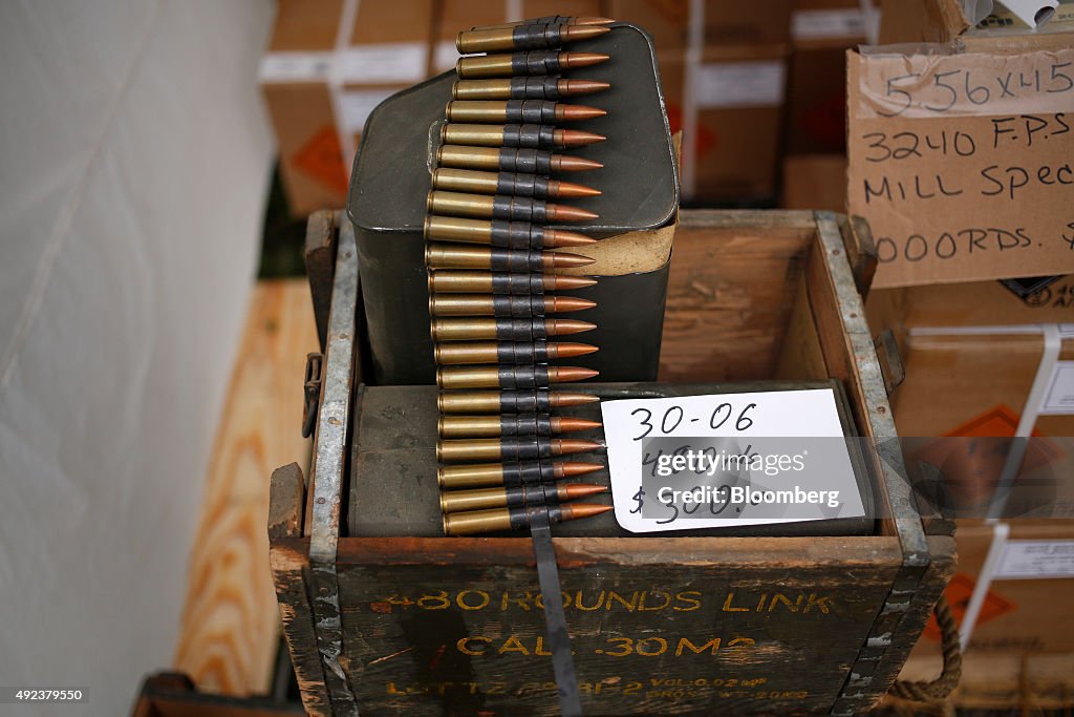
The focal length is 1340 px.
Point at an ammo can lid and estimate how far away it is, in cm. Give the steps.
Location: (621, 151)
Edges: (353, 168), (669, 132)
Apparent size = √((669 - 353)² + (168 - 132)²) = 318 px
Real size ≈ 16.9 cm
Depth = focal length × real size / apparent size = 1340 × 16.9 / 318 = 71.2 cm
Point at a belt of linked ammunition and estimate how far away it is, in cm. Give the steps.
Location: (510, 279)
Edges: (506, 529), (519, 26)
Apparent size = √((519 - 506)² + (529 - 26)²) = 503 px
Real size ≈ 26.5 cm
Depth = focal length × real size / apparent size = 1340 × 26.5 / 503 = 70.6 cm
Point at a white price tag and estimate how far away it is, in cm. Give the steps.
Location: (729, 460)
Edges: (609, 460), (850, 460)
Apparent size = 850 - 609 = 241 px
Real size ≈ 12.6 cm
Depth = focal length × real size / apparent size = 1340 × 12.6 / 241 = 70.1 cm
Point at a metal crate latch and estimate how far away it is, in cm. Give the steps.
Location: (312, 392)
Edges: (306, 438), (316, 352)
Apparent size = √((316 - 306)² + (438 - 352)²) = 87 px
Real size ≈ 4.8 cm
Depth = focal length × real size / apparent size = 1340 × 4.8 / 87 = 73.9 cm
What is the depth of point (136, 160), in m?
1.041
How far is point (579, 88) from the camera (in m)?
0.712
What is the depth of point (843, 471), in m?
0.700
